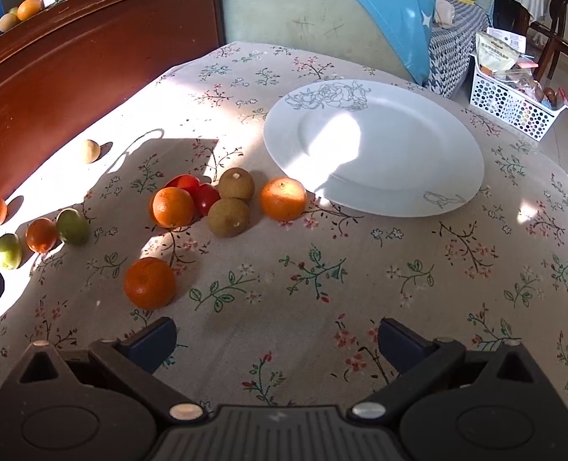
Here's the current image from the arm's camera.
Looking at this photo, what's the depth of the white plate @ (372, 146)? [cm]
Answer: I'd estimate 26.8 cm.
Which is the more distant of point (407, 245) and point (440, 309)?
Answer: Point (407, 245), I'd say.
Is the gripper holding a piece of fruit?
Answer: No, it is empty.
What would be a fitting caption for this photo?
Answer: Robot gripper over a sunlit fruit table
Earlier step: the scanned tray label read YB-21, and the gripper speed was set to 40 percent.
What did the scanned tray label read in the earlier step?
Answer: The scanned tray label read YB-21.
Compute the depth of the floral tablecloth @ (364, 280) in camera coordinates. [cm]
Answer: Around 19.1 cm.
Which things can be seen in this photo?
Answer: A white plate, orange, brown, green and red fruits, a floral tablecloth, a filled white basket, a blue cloth and black gripper fingers are in view.
